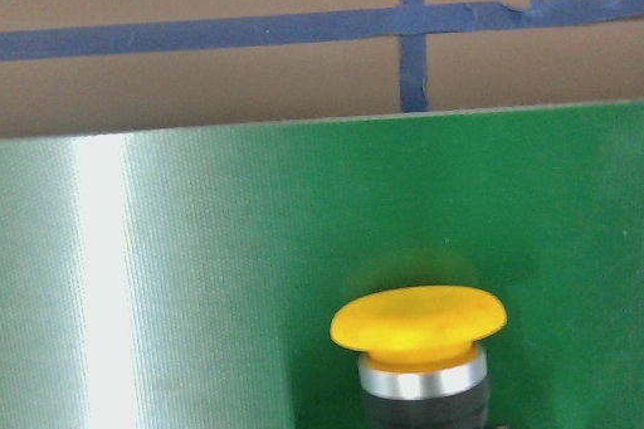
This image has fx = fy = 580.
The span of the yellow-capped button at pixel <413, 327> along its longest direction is 1.7in.
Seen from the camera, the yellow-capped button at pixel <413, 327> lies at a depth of 5.3in.
